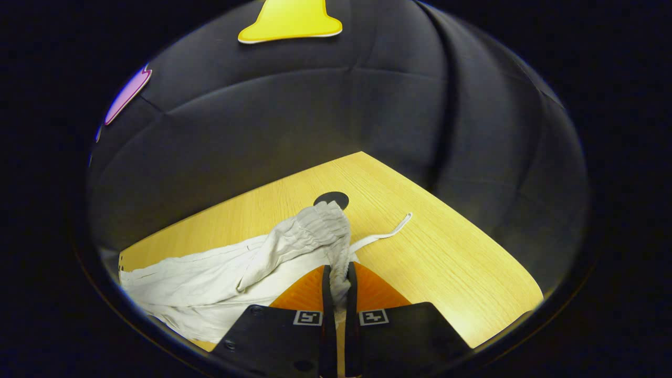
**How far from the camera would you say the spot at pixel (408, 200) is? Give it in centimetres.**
26.2 centimetres

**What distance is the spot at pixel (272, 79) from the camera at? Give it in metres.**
0.182 metres

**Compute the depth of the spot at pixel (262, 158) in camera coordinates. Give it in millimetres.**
288 millimetres

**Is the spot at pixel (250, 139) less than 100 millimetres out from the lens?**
no

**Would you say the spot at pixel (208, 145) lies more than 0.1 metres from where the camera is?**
yes

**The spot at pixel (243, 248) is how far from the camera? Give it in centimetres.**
19.2 centimetres

